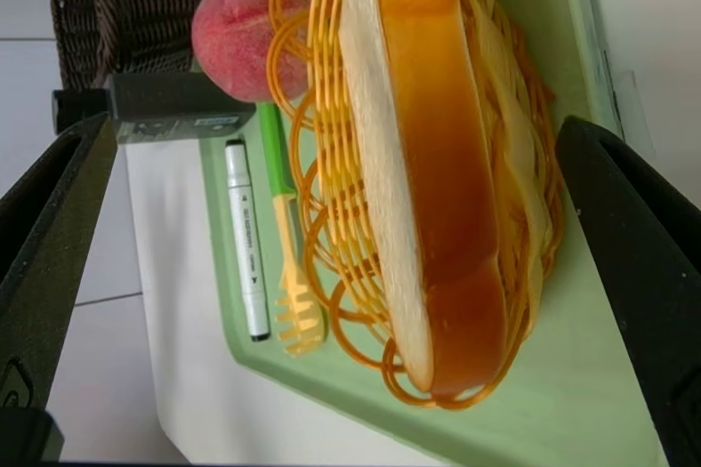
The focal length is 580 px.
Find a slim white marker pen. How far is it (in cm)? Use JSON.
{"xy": [245, 233], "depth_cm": 43.1}
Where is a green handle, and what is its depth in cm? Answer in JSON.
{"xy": [273, 141], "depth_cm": 37.5}
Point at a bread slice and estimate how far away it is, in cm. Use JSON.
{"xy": [419, 126], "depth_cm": 13.2}
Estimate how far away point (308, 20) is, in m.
0.253
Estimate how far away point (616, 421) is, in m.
0.183
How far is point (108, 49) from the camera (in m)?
0.410
